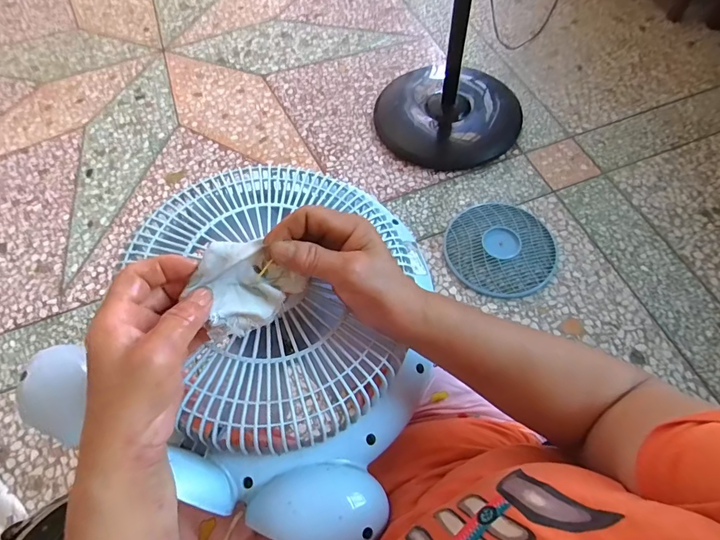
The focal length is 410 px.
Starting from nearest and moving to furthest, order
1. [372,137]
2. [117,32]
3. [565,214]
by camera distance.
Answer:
[565,214], [372,137], [117,32]

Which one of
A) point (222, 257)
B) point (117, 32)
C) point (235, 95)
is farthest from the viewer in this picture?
point (117, 32)

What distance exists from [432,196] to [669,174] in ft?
1.945

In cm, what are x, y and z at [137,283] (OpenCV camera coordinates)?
(-14.6, 0.9, 27.1)

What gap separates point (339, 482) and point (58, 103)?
1.597 metres

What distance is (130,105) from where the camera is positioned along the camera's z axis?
134.6 cm

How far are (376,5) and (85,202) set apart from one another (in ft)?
3.852

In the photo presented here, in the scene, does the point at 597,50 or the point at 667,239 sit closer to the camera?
the point at 667,239

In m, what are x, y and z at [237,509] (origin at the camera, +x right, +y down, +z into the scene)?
(-0.109, 0.212, 0.366)

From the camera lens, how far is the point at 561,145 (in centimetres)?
112.2

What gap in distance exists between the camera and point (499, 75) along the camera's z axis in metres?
1.274

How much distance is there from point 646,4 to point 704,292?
1.006 metres

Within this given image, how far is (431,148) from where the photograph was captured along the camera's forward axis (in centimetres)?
122.8

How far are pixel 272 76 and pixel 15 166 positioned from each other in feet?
2.718

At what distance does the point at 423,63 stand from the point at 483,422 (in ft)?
3.971

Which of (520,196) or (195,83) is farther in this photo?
(195,83)

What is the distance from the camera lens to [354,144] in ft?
3.930

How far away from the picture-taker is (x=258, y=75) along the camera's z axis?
4.482 feet

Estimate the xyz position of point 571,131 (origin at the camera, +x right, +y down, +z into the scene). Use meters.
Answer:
(0.582, -0.382, 1.132)

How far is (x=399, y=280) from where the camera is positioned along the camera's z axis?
30.2 centimetres

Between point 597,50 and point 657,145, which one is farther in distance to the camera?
point 597,50

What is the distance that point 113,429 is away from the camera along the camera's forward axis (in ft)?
0.751

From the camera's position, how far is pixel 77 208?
1.151 meters
